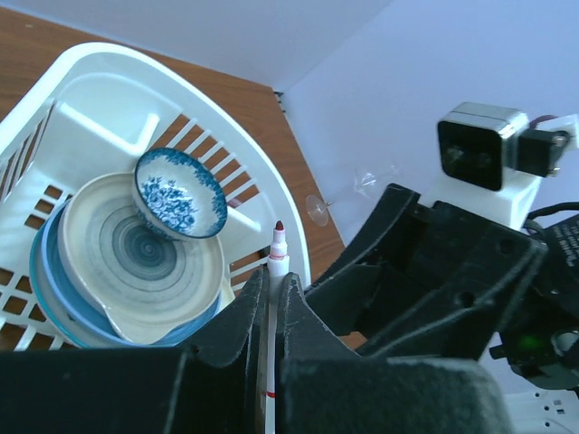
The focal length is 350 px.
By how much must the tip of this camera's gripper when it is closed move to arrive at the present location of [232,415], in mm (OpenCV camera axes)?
(-2, 7, -92)

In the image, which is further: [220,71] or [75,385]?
[220,71]

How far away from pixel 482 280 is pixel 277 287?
10.7 centimetres

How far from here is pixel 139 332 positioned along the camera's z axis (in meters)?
0.325

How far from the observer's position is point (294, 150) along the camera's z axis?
2.898 ft

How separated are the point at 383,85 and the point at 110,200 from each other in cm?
68.4

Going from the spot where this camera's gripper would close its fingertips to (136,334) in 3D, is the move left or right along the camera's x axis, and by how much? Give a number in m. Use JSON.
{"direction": "left", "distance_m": 0.138}

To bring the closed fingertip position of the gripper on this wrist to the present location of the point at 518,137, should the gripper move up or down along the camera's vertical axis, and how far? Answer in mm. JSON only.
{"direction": "up", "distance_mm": 66}

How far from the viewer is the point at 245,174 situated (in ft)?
1.677

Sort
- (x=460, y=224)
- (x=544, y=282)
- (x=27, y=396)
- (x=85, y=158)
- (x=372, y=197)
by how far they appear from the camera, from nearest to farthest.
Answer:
(x=27, y=396) → (x=460, y=224) → (x=544, y=282) → (x=85, y=158) → (x=372, y=197)

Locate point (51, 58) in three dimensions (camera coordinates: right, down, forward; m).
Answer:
(-0.336, -0.222, 0.479)

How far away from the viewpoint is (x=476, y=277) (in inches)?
6.66

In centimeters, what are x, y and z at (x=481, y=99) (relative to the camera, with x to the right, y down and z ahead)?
(38.7, -24.9, 72.5)

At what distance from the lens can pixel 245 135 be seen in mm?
459

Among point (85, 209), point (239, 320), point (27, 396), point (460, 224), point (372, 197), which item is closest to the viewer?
point (27, 396)

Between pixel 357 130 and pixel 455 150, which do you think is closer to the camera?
pixel 455 150

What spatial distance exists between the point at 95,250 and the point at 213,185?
0.516ft

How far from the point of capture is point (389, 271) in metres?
0.220

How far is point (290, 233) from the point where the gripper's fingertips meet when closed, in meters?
0.320

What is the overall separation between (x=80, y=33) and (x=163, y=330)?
485 mm

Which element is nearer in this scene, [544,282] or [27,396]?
[27,396]

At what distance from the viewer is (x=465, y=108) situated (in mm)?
195

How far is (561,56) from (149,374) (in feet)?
2.798

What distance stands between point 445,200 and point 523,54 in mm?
663

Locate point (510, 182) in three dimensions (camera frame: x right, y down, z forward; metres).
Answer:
(0.116, -0.020, 0.189)

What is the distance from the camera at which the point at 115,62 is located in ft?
1.186

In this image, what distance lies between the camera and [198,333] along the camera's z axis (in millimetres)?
83
